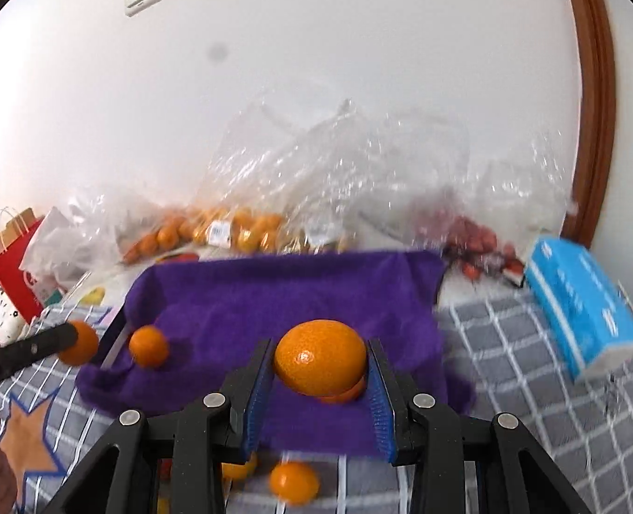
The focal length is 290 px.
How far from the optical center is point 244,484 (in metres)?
0.15

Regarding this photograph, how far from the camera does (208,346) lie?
26.6 cm

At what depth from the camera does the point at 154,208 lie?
0.42 metres

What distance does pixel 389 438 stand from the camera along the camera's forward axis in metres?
0.06

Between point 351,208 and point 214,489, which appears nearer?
point 214,489

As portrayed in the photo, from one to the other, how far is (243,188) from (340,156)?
15.8cm

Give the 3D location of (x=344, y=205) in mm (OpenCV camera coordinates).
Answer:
(34, -63, 345)

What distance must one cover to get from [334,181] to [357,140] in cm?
6.4

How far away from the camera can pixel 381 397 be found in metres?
0.08

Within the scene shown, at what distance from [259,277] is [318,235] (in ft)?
0.31

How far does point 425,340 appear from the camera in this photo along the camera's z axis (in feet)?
0.67

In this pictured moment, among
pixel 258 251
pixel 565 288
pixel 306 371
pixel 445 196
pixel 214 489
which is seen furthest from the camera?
pixel 258 251

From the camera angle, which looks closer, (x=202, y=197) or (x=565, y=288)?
(x=565, y=288)

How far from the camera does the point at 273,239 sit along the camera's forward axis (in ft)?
1.32

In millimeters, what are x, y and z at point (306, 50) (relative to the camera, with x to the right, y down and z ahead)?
(-15, -311, 349)

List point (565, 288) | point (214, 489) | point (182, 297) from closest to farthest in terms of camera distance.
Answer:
point (214, 489) < point (565, 288) < point (182, 297)

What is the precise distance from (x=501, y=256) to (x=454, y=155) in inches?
6.22

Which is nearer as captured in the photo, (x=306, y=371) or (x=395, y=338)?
(x=306, y=371)

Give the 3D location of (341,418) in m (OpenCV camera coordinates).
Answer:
(0.019, 0.122, 0.192)

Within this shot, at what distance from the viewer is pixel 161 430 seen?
0.200 feet

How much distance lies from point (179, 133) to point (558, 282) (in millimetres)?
591

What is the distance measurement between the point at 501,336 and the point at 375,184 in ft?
0.70

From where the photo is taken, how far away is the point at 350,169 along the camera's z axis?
33.6 cm
